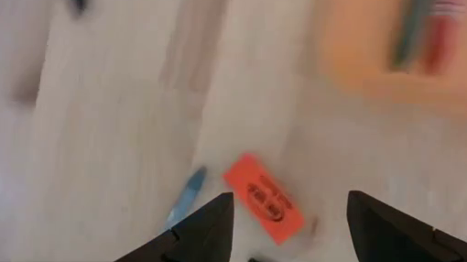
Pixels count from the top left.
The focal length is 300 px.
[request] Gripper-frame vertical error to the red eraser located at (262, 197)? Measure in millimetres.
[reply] down by 23 millimetres
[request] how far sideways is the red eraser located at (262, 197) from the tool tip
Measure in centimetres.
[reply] left by 1 centimetre
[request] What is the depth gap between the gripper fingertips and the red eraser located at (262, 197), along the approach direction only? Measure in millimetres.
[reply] 47 millimetres
